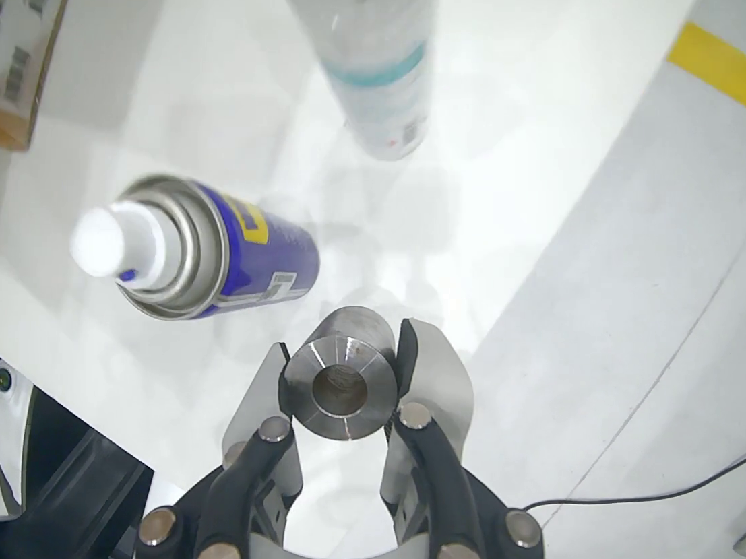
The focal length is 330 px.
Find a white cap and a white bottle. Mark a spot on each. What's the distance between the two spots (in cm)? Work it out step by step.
White cap: pixel (123, 242), depth ≈ 7.6 cm
White bottle: pixel (376, 69), depth ≈ 8.7 cm
Offset across the image ≈ 8.0 cm
Depth offset = 8.7 - 7.6 = 1.1 cm
Straight-line distance = √(offset across the image² + depth offset²) = √(8.0² + 1.1²) = 8.1 cm
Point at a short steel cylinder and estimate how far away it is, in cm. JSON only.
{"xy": [340, 379], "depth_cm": 11.0}
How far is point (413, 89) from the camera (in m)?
0.10
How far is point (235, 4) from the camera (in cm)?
16.2
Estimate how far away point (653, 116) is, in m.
0.56
